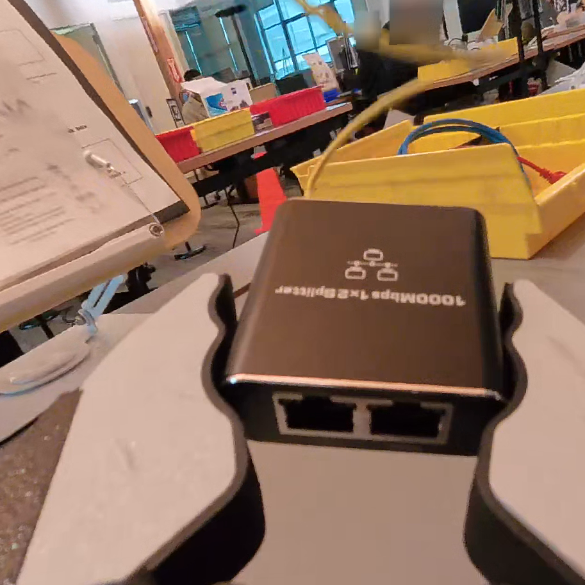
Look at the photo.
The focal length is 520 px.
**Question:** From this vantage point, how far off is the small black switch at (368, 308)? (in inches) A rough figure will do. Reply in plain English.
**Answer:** The small black switch at (368, 308) lies at roughly 4 inches from the camera.

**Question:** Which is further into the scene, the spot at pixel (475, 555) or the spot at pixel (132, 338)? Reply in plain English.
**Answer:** Between the spot at pixel (475, 555) and the spot at pixel (132, 338), the more distant from the lens is the spot at pixel (132, 338).

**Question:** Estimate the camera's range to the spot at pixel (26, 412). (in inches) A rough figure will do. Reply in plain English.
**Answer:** The distance between the lens and the spot at pixel (26, 412) is 18 inches.

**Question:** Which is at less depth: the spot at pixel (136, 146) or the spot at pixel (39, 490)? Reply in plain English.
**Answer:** Measured from the camera, the closer of the spot at pixel (136, 146) and the spot at pixel (39, 490) is the spot at pixel (39, 490).

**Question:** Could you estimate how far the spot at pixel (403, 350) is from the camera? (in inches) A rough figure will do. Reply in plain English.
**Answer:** The z-distance from the camera to the spot at pixel (403, 350) is 4 inches.

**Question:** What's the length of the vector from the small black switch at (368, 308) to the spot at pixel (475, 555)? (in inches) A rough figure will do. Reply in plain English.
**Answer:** A string stretched from the small black switch at (368, 308) to the spot at pixel (475, 555) would measure 2 inches.

